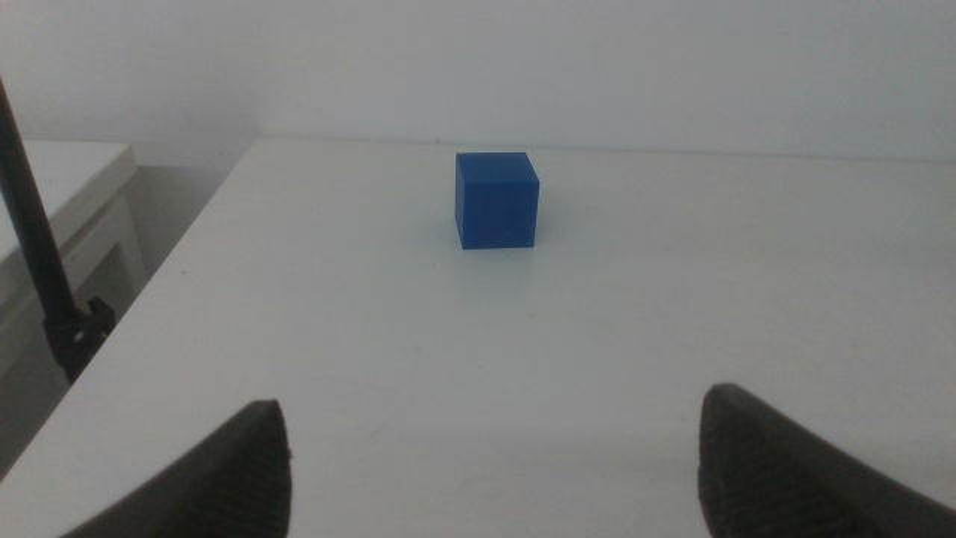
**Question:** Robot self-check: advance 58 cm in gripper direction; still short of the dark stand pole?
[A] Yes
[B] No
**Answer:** B

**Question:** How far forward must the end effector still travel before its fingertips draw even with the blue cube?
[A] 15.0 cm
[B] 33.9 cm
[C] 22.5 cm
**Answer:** B

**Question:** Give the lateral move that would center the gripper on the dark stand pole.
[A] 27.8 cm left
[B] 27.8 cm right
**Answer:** A

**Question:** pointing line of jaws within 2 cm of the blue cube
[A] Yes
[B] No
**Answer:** B

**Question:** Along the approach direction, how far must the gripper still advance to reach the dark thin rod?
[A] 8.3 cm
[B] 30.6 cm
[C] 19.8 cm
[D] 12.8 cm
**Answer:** B

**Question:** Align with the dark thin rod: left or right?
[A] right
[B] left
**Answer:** B

